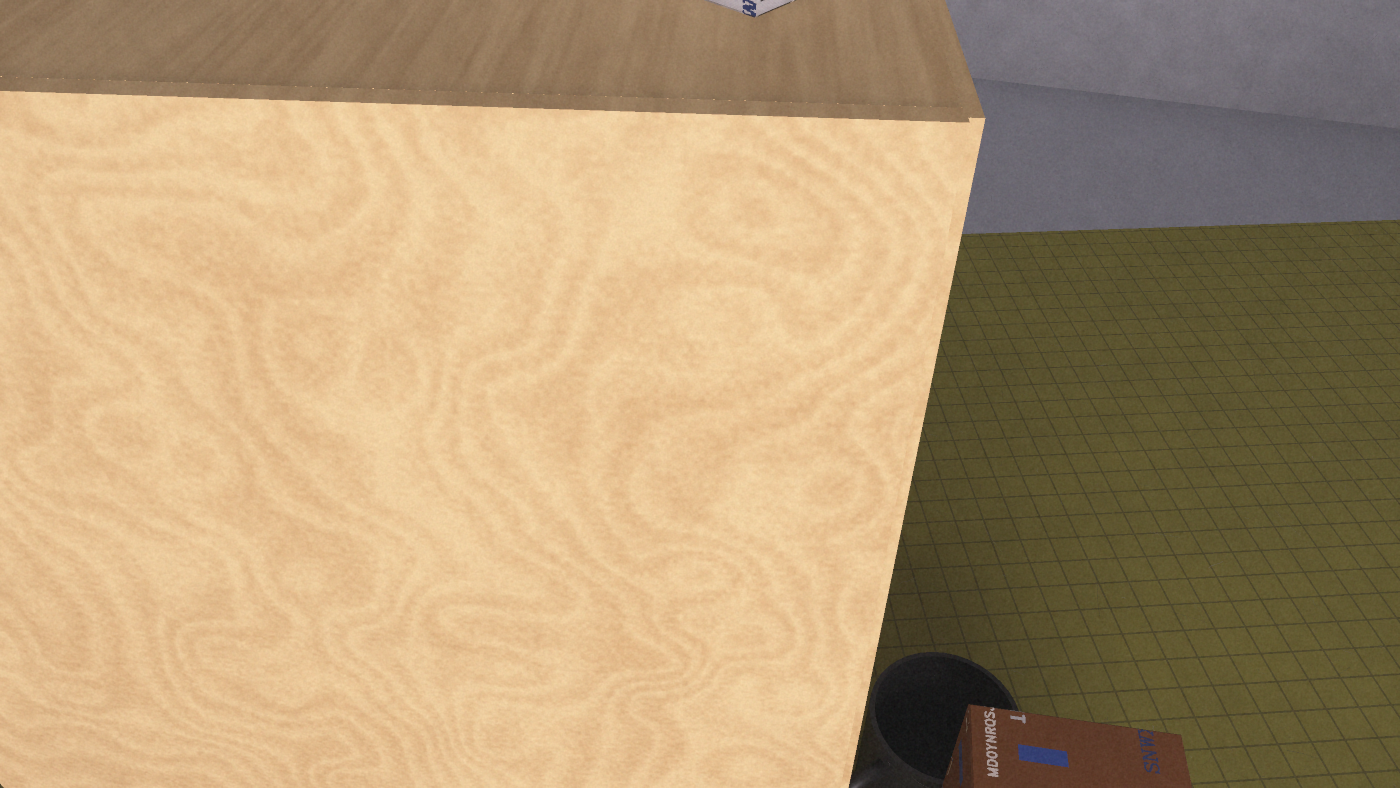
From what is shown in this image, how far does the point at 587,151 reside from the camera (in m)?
0.204

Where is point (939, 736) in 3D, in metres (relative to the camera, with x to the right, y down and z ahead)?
(0.153, 0.219, 0.658)

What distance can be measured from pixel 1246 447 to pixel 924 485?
0.285 meters

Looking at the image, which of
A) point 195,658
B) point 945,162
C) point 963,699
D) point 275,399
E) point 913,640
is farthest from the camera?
point 913,640

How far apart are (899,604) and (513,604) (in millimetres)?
495

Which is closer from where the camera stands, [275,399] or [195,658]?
[275,399]

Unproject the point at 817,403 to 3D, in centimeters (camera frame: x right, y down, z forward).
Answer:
(2.8, 0.2, 24.4)

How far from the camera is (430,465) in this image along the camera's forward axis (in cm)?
26.5

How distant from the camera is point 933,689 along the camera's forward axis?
62.9 centimetres

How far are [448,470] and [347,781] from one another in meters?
0.177

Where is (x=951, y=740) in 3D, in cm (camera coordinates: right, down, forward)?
(16.0, 22.0, 65.4)

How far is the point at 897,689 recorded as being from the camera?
0.621 metres

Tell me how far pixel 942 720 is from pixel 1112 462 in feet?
1.054

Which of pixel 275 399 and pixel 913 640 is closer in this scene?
pixel 275 399

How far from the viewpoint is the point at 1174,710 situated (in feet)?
2.236

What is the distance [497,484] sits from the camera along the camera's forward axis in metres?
0.268

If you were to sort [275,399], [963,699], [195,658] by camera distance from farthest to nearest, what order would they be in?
[963,699]
[195,658]
[275,399]

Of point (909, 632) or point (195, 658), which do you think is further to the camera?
point (909, 632)

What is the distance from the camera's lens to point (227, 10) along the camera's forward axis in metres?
0.236

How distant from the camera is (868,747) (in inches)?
23.04

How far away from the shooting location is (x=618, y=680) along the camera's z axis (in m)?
0.324

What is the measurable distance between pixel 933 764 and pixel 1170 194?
84.28 inches

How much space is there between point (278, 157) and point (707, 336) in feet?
0.318
